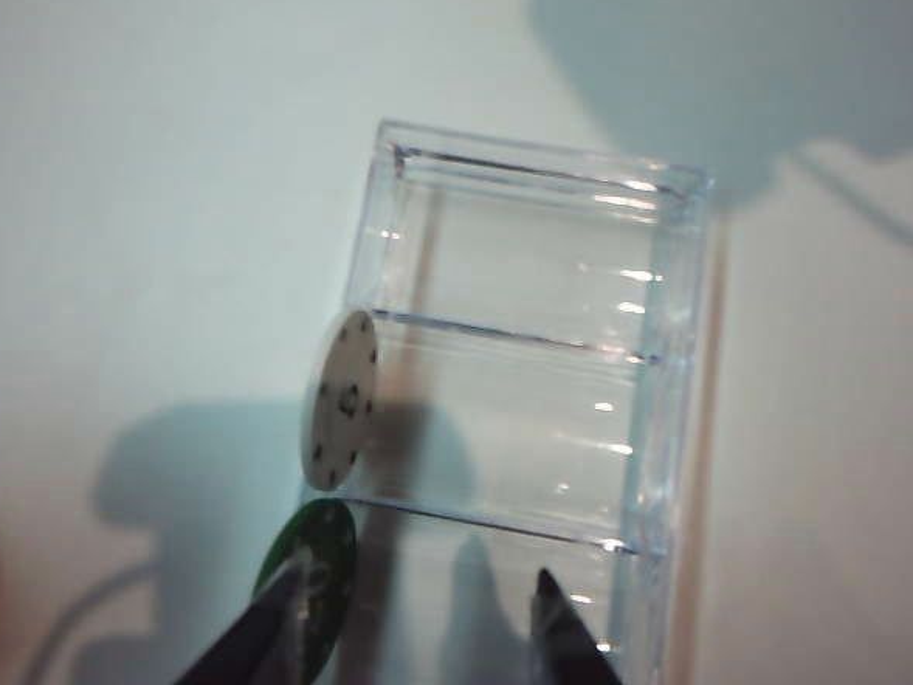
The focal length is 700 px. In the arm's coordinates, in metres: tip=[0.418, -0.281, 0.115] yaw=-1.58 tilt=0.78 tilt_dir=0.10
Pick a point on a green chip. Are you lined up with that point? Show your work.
Green chip: pixel (321, 529)
Going straight down, the gripper lands at: (474, 560)
Error right in the image ≈ -0.028 m
Error up in the image ≈ 0.007 m
Image right, in the arm's axes = (cos(yaw), sin(yaw)) = (cos(-1.58), sin(-1.58)) = (-0.009, -1.000)
Image up, in the arm's axes = (-sin(yaw), cos(yaw)) = (1.000, -0.009)
Move = error right × image right + error up × image up = -0.028 × (-0.009, -1.000) + 0.007 × (1.000, -0.009) = (0.007, 0.028) m
New position = tip + move = (0.418, -0.281) + (0.007, 0.028) = (0.425, -0.253) m
Distance to move = √(0.007² + 0.028²) = 0.029 m
Lined up (within 0.02 m)? 0.029 ≥ 0.02, so no
